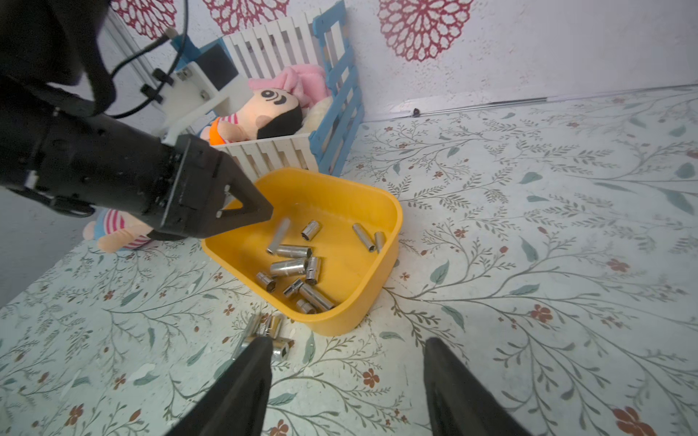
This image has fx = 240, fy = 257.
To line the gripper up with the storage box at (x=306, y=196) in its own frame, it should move 6 centimetres to the left and 6 centimetres down.
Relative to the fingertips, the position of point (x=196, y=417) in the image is lower.
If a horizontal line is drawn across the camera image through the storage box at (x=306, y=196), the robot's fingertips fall below it.
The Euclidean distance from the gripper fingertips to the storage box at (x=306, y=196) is 31 centimetres.
